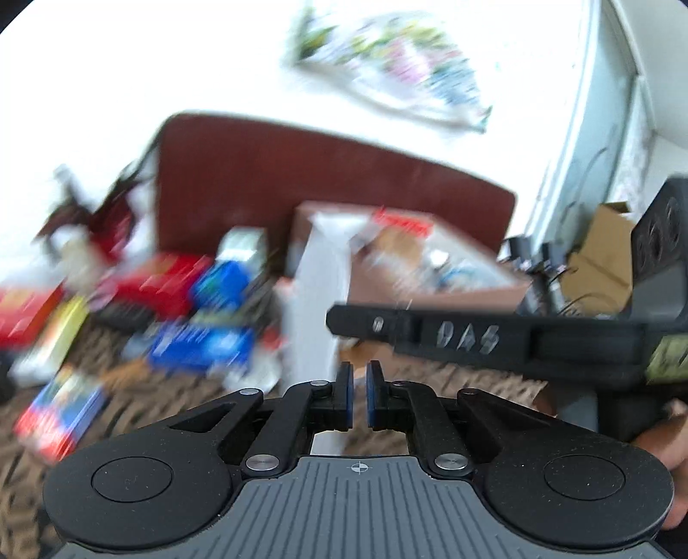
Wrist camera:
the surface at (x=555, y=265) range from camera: 71 cm
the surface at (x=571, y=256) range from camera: 130 cm
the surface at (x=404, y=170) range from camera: 57 cm
